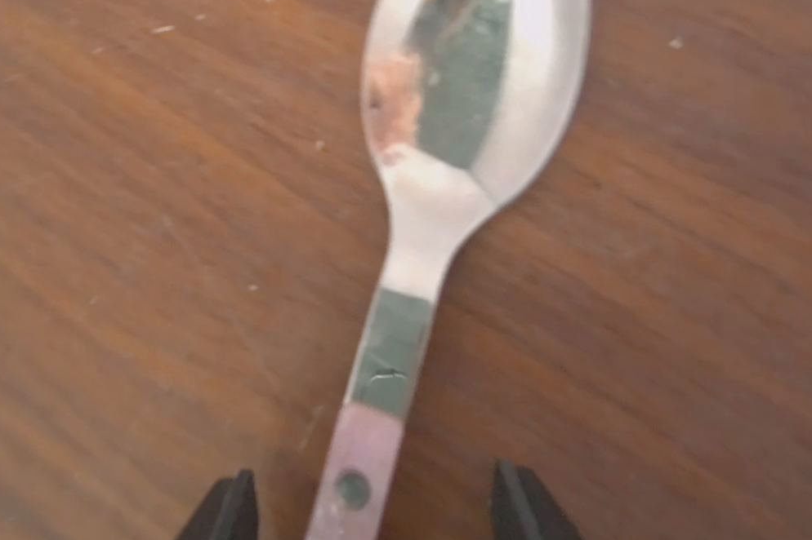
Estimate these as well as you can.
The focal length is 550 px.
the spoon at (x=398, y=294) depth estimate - 99 millimeters.
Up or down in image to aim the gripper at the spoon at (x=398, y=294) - Up.
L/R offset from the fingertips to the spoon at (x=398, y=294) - Right by 8 millimeters.
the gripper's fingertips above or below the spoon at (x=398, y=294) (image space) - Below.
